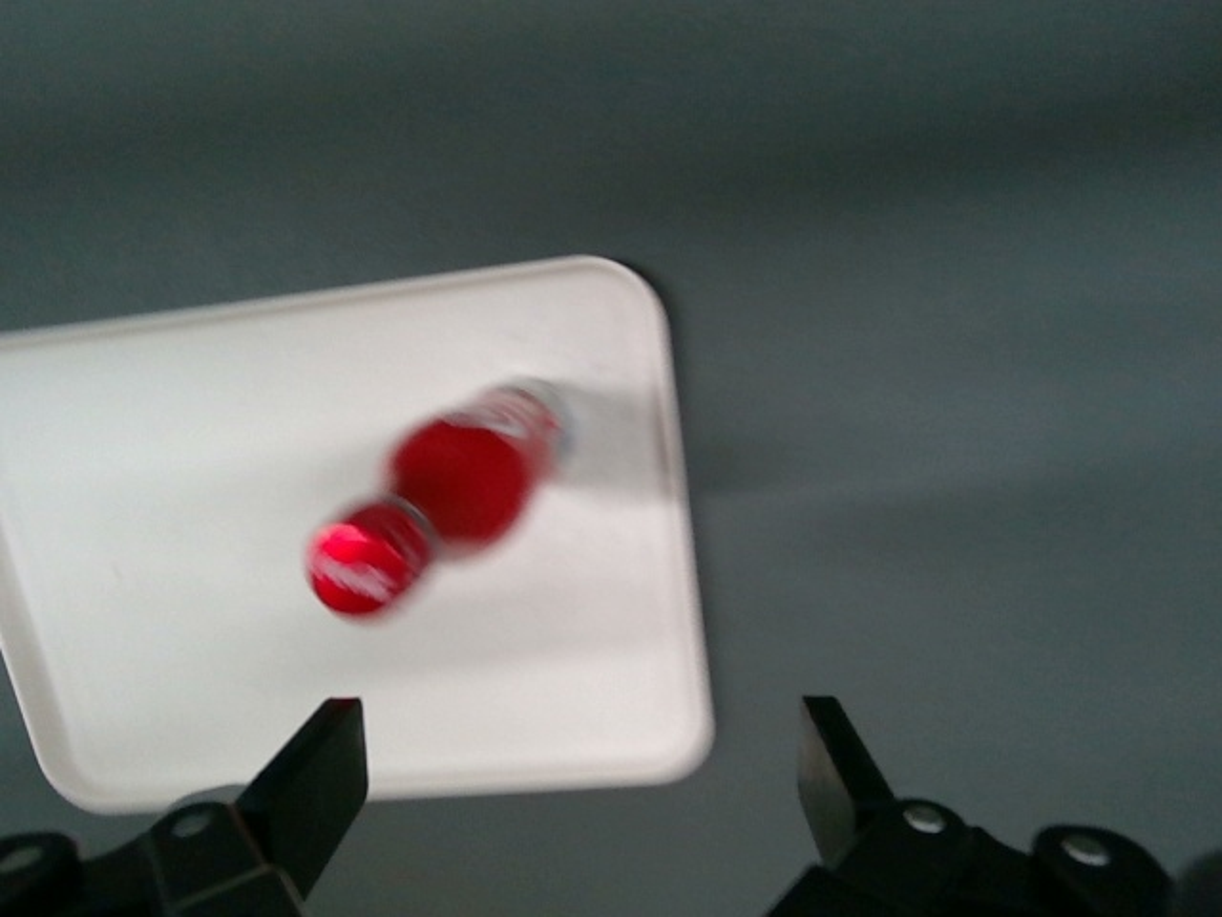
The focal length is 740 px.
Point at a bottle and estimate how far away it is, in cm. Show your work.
Location: (464, 472)
Edge pixels: (402, 438), (471, 553)
Apparent size = √((471 − 402)² + (553 − 438)²) = 134 px
Physical size ≈ 4.6 cm
Distance = focal length × physical size ÷ apparent size = 740 × 4.6 ÷ 134 = 25.4 cm
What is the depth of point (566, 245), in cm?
33.5
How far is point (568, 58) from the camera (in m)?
0.317
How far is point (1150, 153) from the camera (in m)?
0.310
